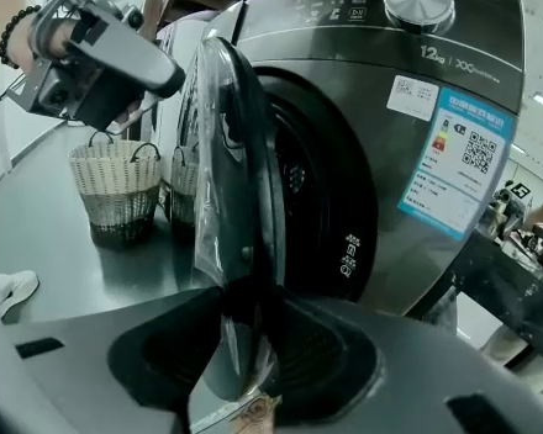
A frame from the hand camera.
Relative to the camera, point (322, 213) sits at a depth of 22 centimeters.
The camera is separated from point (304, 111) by 20 centimeters.
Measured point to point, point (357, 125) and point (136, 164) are 70 centimeters apart.
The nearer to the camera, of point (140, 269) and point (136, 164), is point (136, 164).
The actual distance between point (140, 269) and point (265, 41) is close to 83 centimeters.
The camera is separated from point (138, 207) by 67 centimeters.
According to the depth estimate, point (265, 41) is 20 centimeters from the camera.
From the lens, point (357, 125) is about 16 centimeters away.
